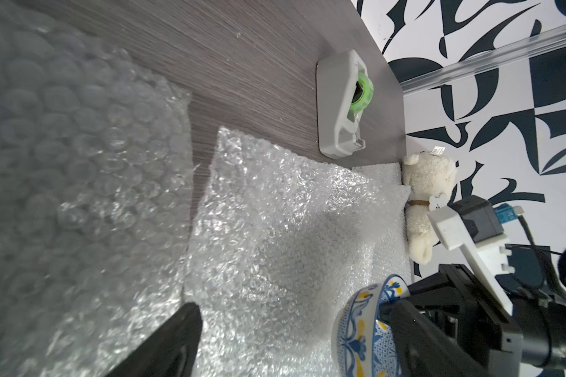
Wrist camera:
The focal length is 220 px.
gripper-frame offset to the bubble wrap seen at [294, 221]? Right: 0.4 cm, then down: 4.1 cm, then forward: 12.9 cm
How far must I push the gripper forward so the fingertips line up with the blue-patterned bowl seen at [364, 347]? 3.3 cm
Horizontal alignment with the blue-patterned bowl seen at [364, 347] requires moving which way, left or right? Right
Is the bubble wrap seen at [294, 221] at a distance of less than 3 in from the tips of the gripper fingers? No
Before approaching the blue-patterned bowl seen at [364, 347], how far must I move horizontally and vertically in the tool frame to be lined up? Right: 5.3 cm, then down: 7.9 cm
